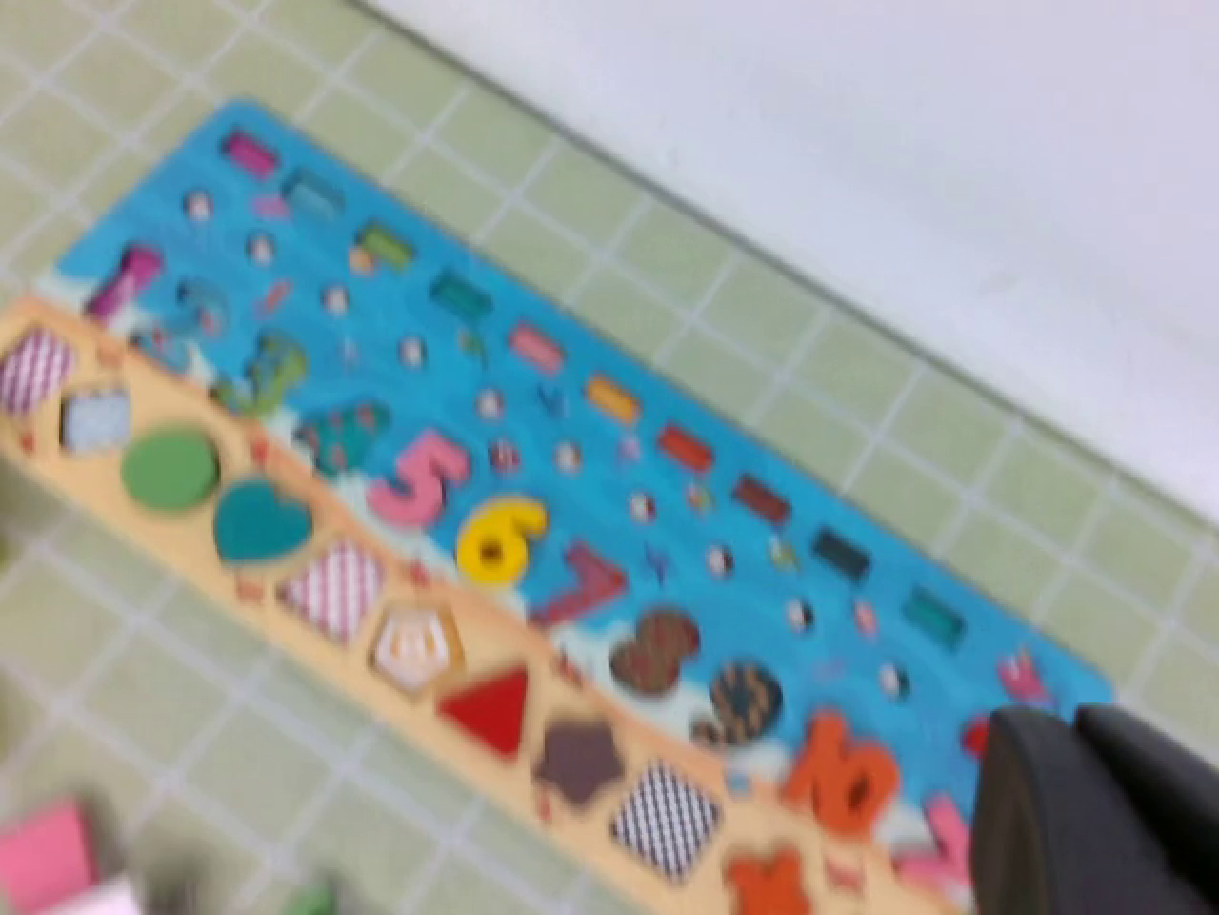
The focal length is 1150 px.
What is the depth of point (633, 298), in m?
0.52
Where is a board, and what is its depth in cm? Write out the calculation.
Position in the image: (574, 496)
Opposite edges: (404, 732), (649, 371)
Apparent size = √((649 − 404)² + (732 − 371)²) = 436 px
Actual size ≈ 18.4 cm
Depth = focal length × actual size ÷ apparent size = 1150 × 18.4 ÷ 436 = 48.5 cm
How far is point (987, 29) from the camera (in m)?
0.38
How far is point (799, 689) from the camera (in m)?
0.47
